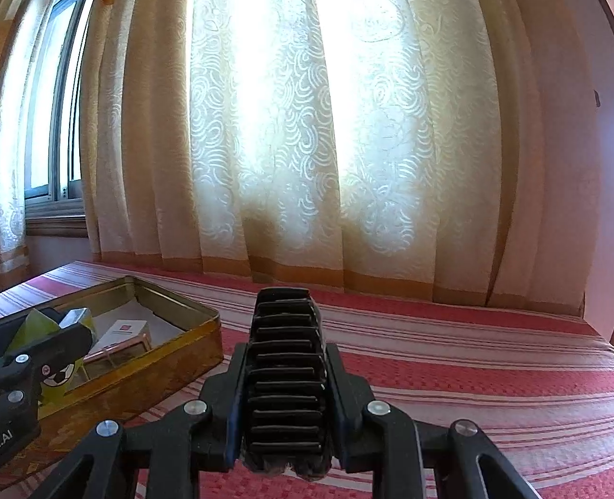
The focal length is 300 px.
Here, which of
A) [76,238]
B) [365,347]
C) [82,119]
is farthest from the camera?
[76,238]

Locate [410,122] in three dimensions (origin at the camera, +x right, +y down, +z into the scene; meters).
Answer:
(0.151, -0.185, 0.381)

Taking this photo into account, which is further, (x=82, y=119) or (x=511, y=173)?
(x=82, y=119)

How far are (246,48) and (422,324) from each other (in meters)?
0.531

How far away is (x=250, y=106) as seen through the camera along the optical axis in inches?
18.25

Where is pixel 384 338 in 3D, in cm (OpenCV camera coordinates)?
(9.7, 10.8, 34.2)

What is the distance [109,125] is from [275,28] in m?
0.364

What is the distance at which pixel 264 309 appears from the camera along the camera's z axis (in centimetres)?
11.0

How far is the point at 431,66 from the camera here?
1.239 feet

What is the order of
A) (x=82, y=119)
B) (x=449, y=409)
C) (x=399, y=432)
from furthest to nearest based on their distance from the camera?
(x=82, y=119) → (x=449, y=409) → (x=399, y=432)

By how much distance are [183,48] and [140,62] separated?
0.330 feet

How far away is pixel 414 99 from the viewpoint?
0.369 metres

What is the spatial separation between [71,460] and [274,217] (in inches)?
17.85

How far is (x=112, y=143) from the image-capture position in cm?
46.7

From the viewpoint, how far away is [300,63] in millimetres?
379

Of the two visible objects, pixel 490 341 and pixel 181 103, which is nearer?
pixel 490 341

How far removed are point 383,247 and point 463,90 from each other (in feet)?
0.960

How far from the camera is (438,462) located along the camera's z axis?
59 mm

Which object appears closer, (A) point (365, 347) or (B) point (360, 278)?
(A) point (365, 347)

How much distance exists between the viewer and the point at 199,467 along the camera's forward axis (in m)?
0.056

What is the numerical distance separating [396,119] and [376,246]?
0.651 ft

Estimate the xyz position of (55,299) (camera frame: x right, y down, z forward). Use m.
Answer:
(-0.308, 0.054, 0.260)

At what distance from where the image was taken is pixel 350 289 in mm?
486
